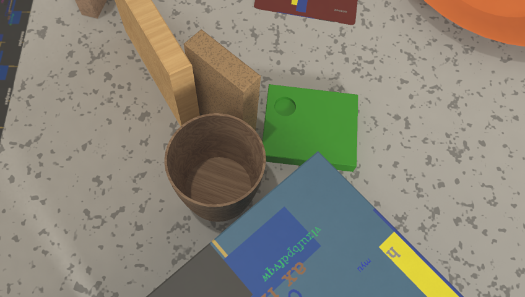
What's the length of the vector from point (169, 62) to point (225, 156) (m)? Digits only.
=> 0.083
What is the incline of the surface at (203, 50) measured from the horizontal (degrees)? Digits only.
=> 0
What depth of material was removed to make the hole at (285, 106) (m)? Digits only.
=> 0.003
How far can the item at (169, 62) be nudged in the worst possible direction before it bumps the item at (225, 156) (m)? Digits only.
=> 0.022
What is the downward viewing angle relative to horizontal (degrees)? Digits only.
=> 66
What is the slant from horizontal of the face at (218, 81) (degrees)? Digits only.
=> 90
